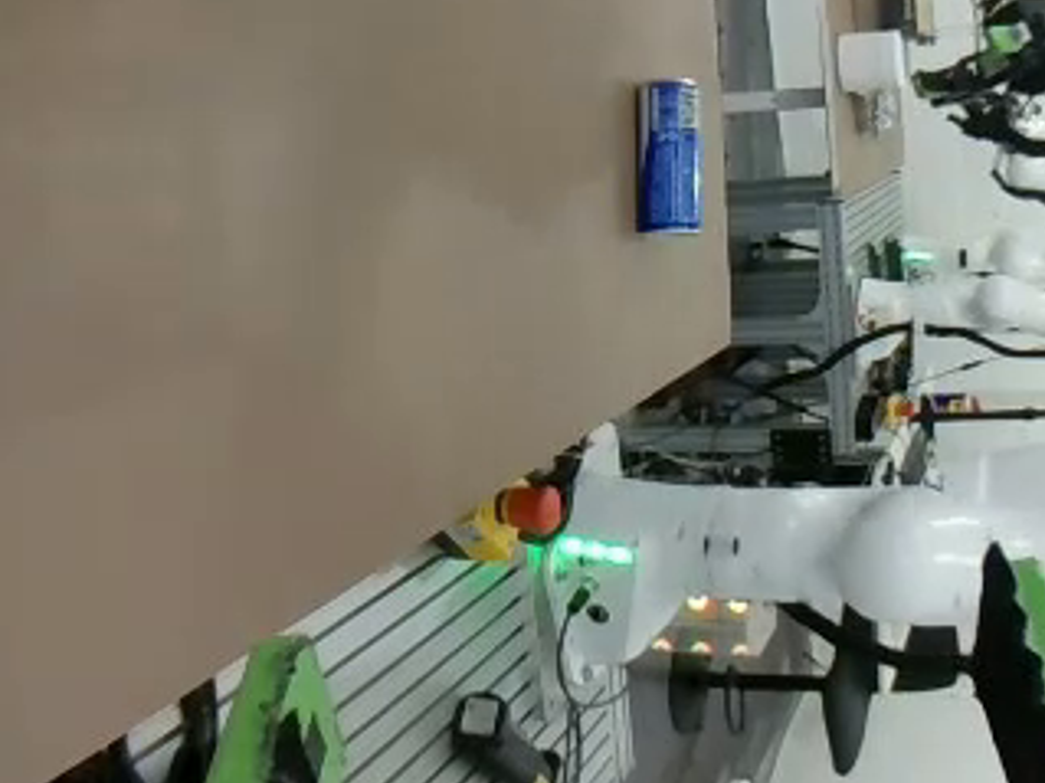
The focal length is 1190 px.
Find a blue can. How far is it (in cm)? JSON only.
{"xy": [669, 106], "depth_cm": 101.5}
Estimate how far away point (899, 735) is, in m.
4.389
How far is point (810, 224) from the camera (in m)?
2.992
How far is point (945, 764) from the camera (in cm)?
416.7
